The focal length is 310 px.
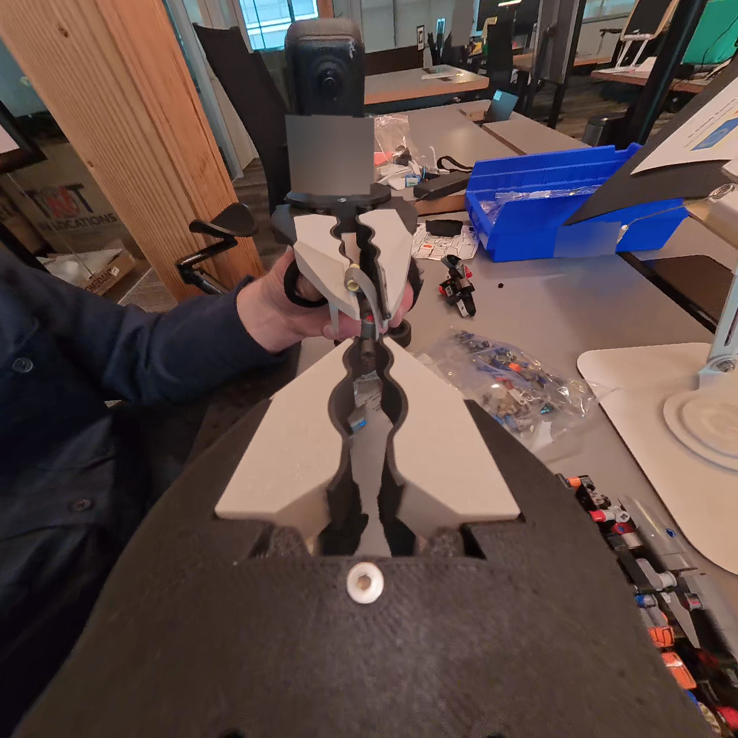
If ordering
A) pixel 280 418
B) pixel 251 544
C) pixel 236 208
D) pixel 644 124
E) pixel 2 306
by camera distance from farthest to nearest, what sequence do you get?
1. pixel 644 124
2. pixel 236 208
3. pixel 2 306
4. pixel 280 418
5. pixel 251 544

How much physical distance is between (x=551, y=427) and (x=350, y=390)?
0.888 ft

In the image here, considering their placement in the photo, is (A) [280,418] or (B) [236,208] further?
(B) [236,208]

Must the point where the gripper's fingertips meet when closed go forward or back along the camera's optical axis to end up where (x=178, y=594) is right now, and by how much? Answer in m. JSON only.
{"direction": "back", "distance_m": 0.102}

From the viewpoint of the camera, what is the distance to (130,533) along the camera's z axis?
11.89 inches

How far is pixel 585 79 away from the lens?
4.020 metres

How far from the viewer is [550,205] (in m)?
0.445

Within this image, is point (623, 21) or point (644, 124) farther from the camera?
point (623, 21)

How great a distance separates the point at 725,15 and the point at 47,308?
3.295 meters

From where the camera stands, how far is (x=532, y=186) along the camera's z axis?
1.990 feet

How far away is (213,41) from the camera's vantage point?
39.02 inches

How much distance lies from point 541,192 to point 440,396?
2.309ft

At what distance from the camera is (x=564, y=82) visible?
4.021 feet

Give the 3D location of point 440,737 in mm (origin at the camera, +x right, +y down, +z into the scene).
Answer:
(8, 43, 36)

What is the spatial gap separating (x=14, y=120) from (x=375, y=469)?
0.828 metres

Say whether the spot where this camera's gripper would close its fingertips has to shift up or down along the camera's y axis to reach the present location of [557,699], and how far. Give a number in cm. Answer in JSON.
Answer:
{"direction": "down", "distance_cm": 5.6}

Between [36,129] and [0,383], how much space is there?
2.904 metres

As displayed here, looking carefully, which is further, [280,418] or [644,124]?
[644,124]

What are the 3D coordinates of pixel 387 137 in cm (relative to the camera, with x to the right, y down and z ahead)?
(5.0, -63.0, 84.1)

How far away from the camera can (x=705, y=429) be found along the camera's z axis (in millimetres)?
278

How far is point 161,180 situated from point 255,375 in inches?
17.59

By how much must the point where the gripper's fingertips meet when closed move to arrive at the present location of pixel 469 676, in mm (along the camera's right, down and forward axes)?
(13, 55, -112)

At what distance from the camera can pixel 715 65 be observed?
1.630m

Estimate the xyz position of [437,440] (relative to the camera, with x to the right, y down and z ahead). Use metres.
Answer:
(0.018, 0.019, 0.080)

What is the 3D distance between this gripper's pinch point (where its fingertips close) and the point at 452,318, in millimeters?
317

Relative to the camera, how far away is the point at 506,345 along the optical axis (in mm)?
353

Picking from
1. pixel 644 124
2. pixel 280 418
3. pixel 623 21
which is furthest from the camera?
pixel 623 21
